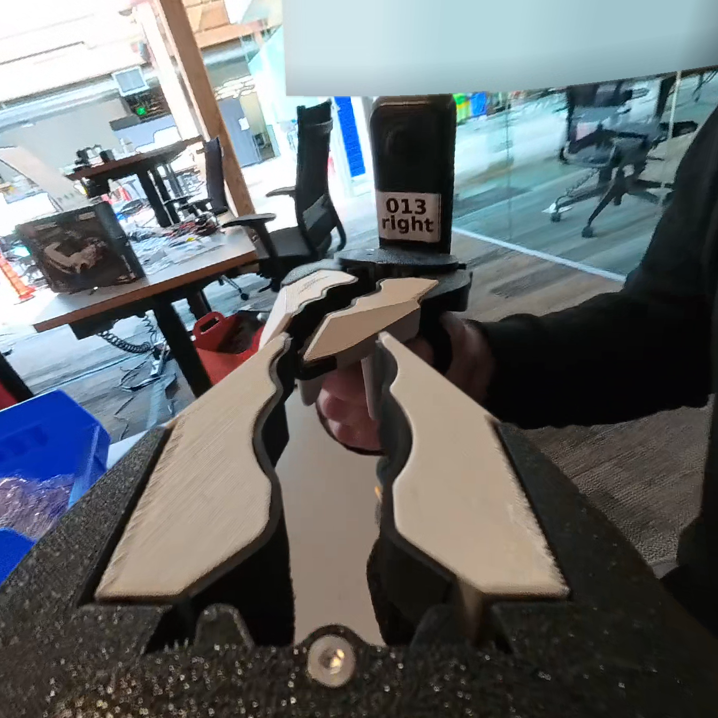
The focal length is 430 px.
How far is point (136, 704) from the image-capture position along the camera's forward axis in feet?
0.144

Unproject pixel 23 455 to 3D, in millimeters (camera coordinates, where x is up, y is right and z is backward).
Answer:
(-106, -363, -445)

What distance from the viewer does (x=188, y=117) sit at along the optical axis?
4551 millimetres

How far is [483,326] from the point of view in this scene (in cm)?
30.9

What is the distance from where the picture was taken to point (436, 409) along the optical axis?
0.326 feet

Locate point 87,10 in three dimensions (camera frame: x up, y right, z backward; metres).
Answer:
(3.541, -2.785, -4.533)

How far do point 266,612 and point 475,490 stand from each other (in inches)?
10.63

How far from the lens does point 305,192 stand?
187.4 cm

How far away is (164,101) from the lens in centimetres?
487.9

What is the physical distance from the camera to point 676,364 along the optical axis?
1.069 ft

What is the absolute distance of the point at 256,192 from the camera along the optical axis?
15.604 feet

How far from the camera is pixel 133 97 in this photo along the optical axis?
15.913 ft

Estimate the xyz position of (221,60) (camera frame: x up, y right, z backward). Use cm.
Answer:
(343.5, -160.0, -516.4)

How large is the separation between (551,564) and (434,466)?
25 mm

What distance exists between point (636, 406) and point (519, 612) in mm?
332
